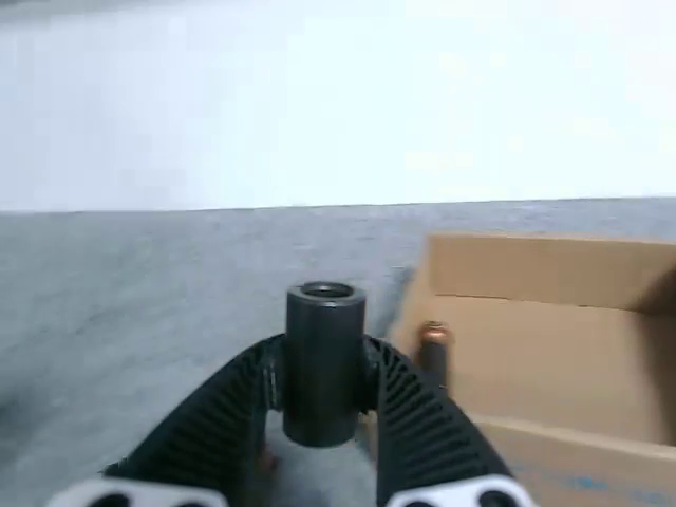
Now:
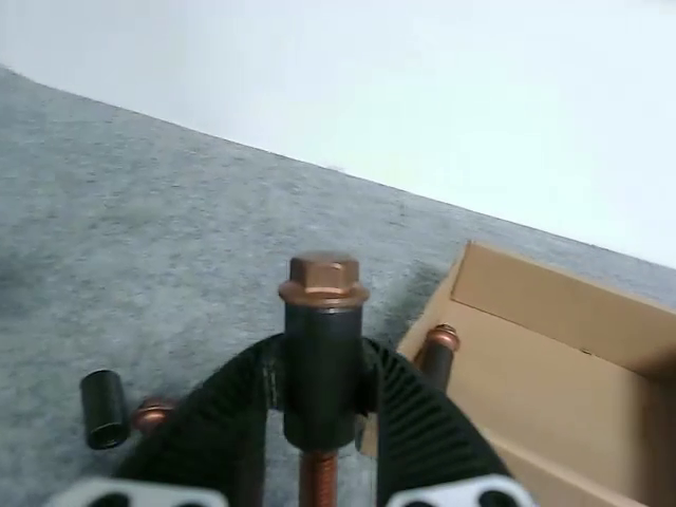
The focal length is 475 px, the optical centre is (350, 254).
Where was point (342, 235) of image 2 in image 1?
[321, 264]
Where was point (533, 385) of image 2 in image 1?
[532, 351]
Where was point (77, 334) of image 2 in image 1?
[92, 434]
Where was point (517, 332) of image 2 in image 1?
[505, 306]
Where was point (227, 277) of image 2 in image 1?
[220, 338]
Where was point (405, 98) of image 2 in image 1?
[342, 121]
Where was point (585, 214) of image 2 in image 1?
[544, 174]
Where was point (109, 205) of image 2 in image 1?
[97, 304]
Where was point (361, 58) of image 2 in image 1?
[291, 97]
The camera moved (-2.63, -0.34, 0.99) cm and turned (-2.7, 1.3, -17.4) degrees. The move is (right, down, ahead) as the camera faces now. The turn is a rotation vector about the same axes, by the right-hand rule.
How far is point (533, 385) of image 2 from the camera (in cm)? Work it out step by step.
In image 1: (532, 351)
Lens distortion: small
With the camera's turn undone = (532, 351) rotated by (2.7, -1.3, 17.4) degrees = (485, 375)
Disparity in x = 485 - 533 = -48 px
Pixels from centre = 485 - 350 = 135 px
Depth = (focal length · move right - pixels from centre · move ahead) / disparity = (475 · (-2.63) - 135 · 0.99) / (-48) = (-1249.25 - 133.65) / (-48) = -1382.9 / (-48) = 28.8 cm
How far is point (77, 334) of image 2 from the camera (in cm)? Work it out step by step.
In image 1: (92, 434)
Lens distortion: small
With the camera's turn undone = (92, 434) rotated by (2.7, -1.3, 17.4) degrees = (42, 325)
Disparity in x = 42 - 77 = -35 px
Pixels from centre = 42 - 350 = -308 px
Depth = (focal length · move right - pixels from centre · move ahead) / disparity = (475 · (-2.63) - (-308) · 0.99) / (-35) = (-1249.25 - (-304.92)) / (-35) = -944.33 / (-35) = 27.0 cm
